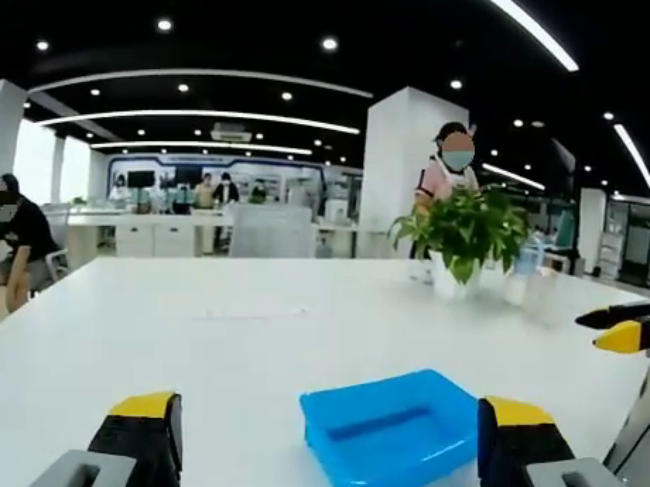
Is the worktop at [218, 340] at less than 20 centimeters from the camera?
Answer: no
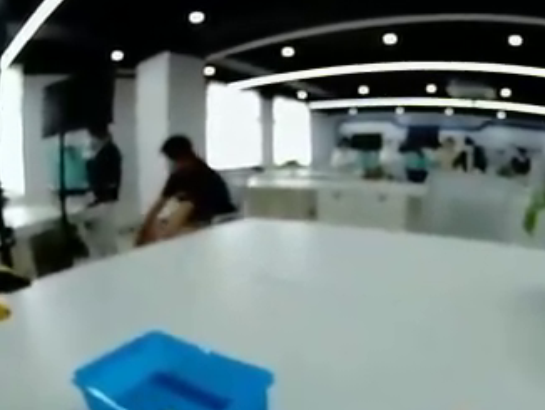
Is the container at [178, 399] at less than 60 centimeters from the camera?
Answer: yes
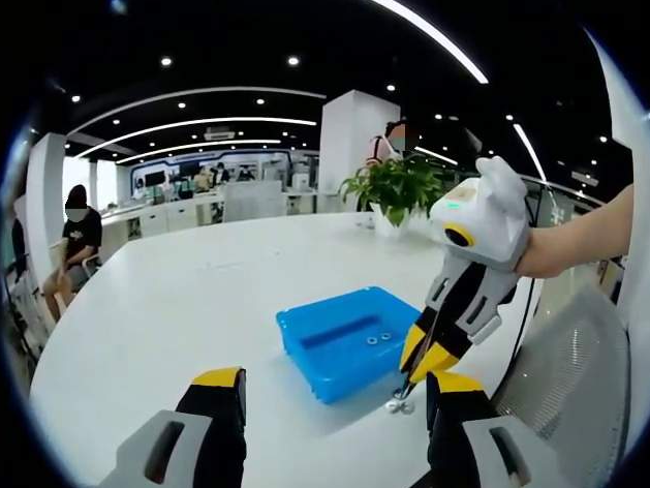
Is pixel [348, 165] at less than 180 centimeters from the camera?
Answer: no
